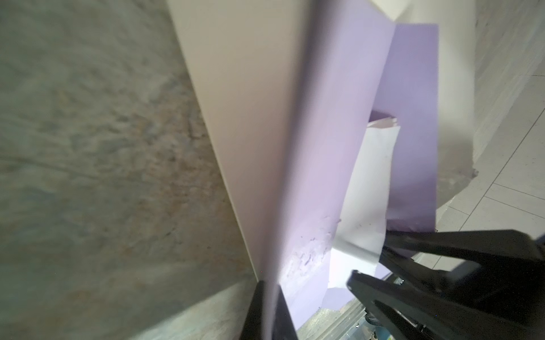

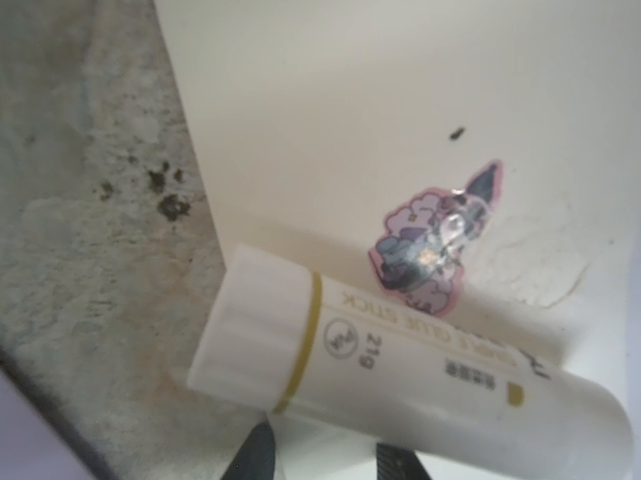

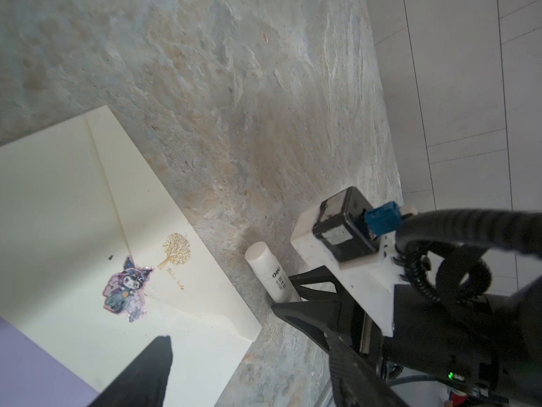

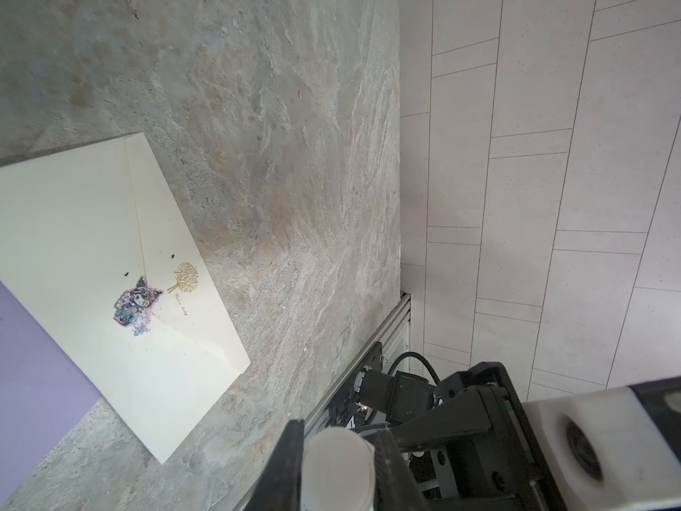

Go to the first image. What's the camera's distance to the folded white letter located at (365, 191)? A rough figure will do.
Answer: 4 inches
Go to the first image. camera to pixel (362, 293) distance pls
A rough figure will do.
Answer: 5 inches
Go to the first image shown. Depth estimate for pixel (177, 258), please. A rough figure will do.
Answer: 3 inches
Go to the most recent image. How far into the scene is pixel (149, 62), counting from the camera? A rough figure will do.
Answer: 8 inches
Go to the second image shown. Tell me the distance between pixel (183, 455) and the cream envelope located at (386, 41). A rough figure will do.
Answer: 4 inches
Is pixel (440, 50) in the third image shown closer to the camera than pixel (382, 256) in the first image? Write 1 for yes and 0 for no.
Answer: 0
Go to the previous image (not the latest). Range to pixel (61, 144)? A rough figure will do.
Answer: 5 inches
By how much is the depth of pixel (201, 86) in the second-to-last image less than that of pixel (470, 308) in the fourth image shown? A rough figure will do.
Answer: 21 inches
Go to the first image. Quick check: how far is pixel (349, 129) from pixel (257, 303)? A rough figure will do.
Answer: 3 inches
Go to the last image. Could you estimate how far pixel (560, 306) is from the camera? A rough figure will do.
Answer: 25 inches
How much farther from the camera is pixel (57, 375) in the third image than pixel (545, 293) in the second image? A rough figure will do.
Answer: 1 inch
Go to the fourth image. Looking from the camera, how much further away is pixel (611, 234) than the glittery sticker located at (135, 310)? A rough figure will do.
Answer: 14 inches
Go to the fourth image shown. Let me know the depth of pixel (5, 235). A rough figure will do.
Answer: 6 inches
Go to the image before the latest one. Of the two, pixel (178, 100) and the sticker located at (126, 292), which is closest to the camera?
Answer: the sticker located at (126, 292)
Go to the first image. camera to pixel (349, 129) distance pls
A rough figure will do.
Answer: 3 inches
